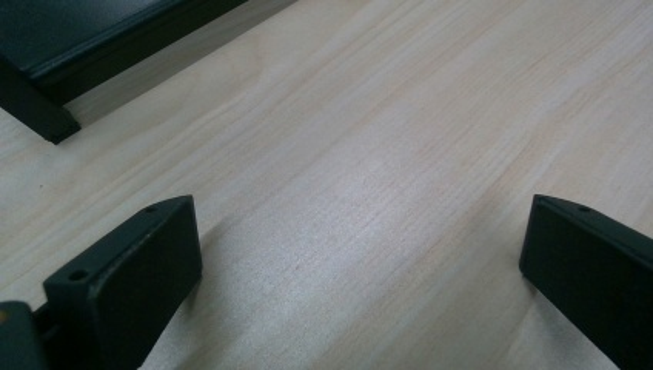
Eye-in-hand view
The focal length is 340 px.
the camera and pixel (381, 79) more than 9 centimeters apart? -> yep
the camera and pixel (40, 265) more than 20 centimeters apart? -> nope
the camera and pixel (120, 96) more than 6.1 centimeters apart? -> yep
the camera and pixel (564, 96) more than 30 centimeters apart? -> nope
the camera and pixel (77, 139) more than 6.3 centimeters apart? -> yep
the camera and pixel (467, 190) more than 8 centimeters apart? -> yep
